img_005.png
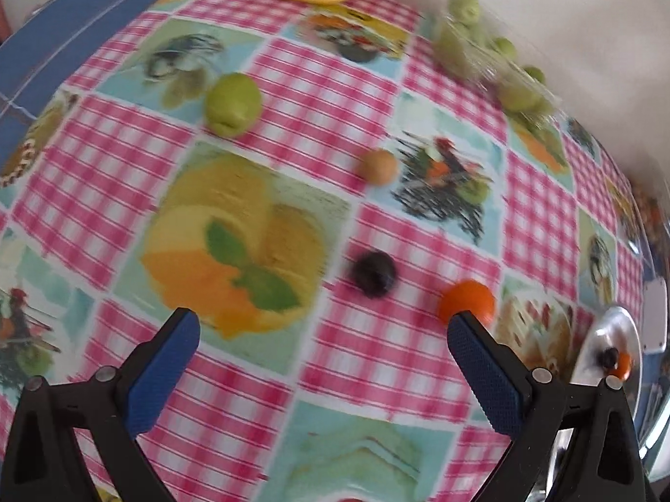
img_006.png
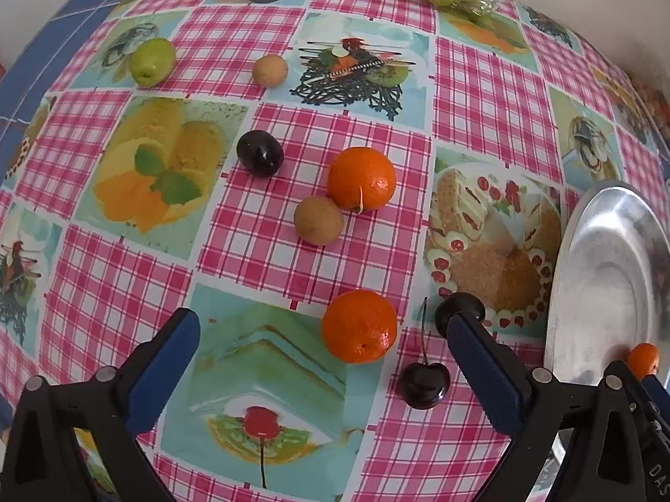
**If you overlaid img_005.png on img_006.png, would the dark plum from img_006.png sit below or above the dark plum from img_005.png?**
above

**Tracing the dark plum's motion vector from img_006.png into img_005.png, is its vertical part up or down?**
down

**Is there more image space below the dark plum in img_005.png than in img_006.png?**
no

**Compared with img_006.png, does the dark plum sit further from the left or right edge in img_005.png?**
left

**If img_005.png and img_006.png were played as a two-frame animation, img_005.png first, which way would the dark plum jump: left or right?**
left

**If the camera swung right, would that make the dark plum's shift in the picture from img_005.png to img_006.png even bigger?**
yes

